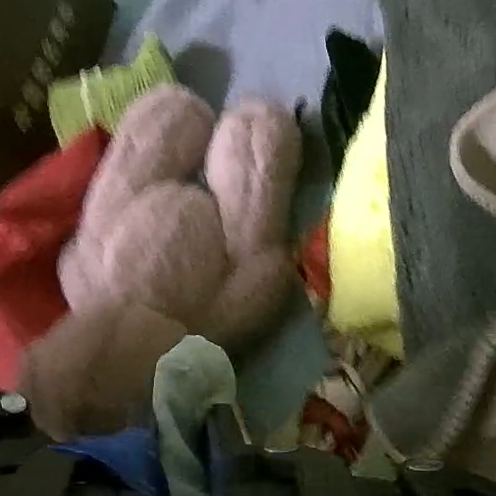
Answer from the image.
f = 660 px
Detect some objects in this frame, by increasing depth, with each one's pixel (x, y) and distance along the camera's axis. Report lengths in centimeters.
1. yellow plush toy: [363, 302]; 18.3 cm
2. pink plush toy: [183, 227]; 23.0 cm

